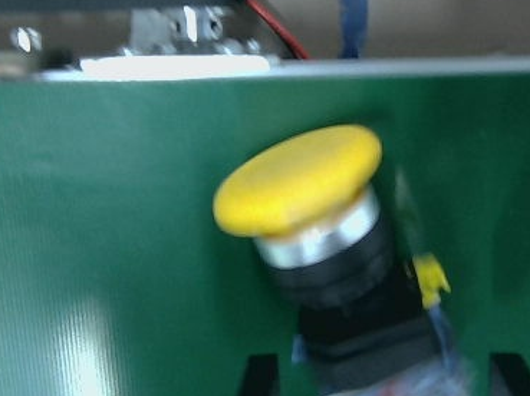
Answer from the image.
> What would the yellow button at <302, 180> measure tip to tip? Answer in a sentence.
The longest measurement of the yellow button at <302, 180> is around 0.044 m.
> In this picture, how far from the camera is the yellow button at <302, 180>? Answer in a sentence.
The distance from the camera to the yellow button at <302, 180> is 0.153 m.
